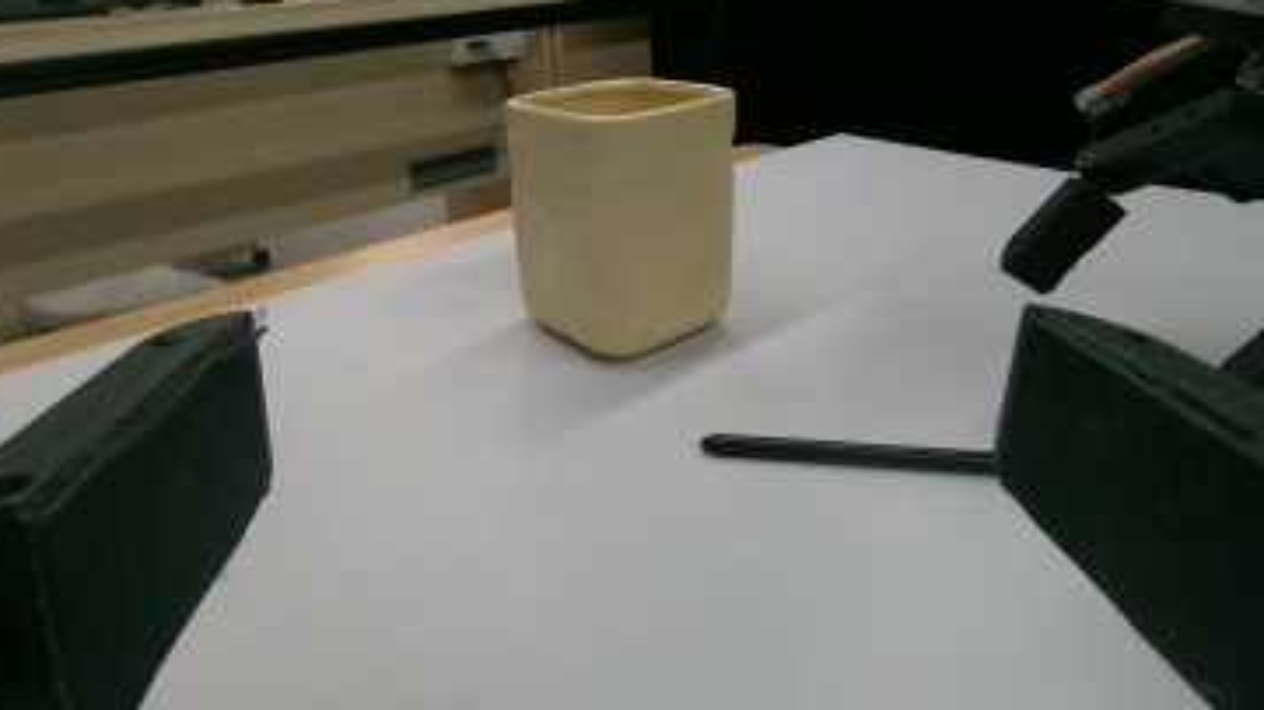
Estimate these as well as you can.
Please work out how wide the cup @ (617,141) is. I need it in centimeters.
9.5
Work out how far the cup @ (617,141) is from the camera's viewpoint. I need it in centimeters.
29.2
